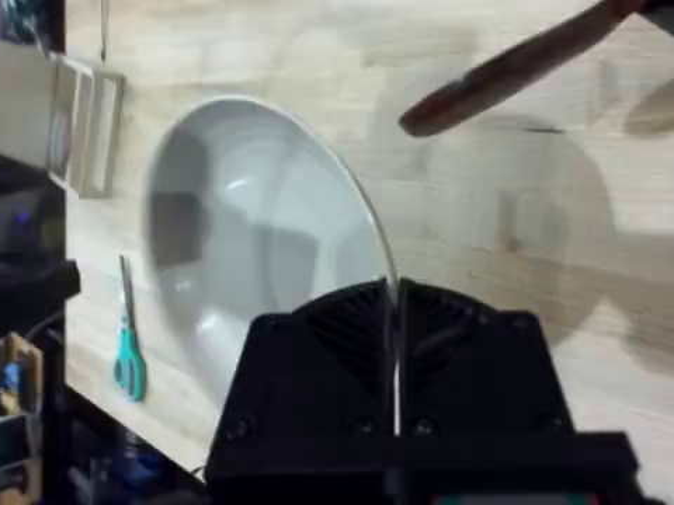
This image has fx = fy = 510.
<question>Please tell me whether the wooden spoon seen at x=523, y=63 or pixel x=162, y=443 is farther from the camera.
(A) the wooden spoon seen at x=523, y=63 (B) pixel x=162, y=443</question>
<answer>B</answer>
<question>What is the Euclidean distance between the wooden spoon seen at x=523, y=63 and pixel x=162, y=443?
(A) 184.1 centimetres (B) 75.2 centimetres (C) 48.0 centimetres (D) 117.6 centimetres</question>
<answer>B</answer>
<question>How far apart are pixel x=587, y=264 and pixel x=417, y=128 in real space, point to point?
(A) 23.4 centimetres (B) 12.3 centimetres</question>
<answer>A</answer>
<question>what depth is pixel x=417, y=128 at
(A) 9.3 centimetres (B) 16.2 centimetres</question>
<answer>B</answer>
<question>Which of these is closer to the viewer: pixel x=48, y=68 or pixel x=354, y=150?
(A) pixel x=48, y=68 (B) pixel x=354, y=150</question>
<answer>B</answer>
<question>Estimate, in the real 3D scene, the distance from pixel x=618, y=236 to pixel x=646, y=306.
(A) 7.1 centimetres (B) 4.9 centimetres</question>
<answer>B</answer>
